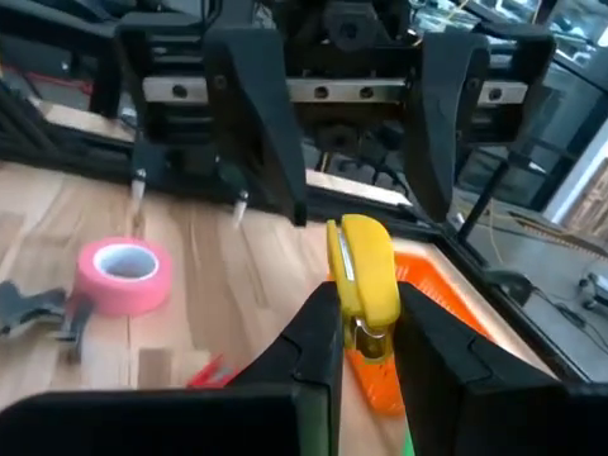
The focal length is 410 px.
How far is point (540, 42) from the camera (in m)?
0.177
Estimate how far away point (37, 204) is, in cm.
34.0
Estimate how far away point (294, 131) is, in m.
0.135
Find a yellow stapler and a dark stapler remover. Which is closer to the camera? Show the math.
Yellow stapler: at (364, 285), depth ≈ 9.3 cm
Dark stapler remover: at (39, 310), depth ≈ 23.6 cm
Depths: 9.3 < 23.6
Closer to the camera: yellow stapler
